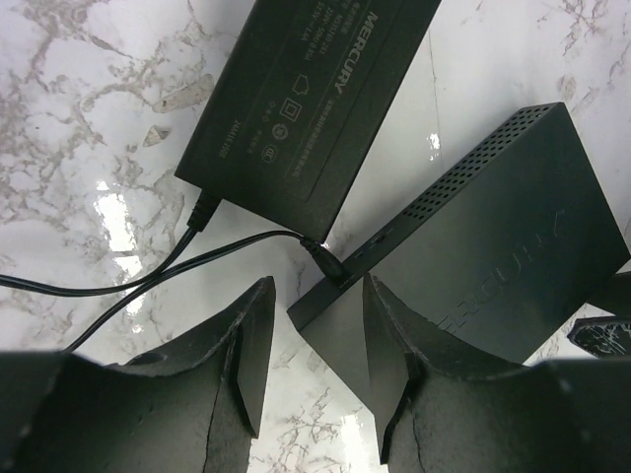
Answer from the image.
Question: find the forward offset of the smaller black adapter box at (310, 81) from the fingertips along the approach axis
[centimeters] Use a full sentence.
Answer: The forward offset of the smaller black adapter box from the gripper's fingertips along the approach axis is 4.4 cm.

